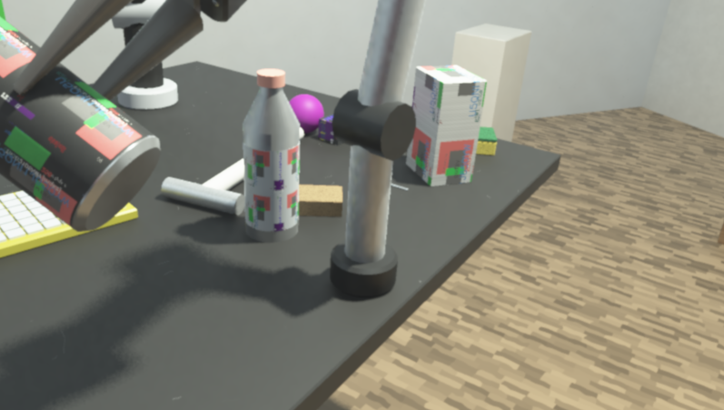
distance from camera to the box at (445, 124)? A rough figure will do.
Approximately 840 mm.
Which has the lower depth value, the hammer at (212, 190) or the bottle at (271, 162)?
The bottle.
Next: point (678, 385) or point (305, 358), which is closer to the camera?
Point (305, 358).
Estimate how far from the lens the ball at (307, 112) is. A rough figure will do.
Approximately 1006 mm.
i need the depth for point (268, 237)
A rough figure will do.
Approximately 707 mm.
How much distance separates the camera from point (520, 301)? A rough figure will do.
Approximately 2203 mm.
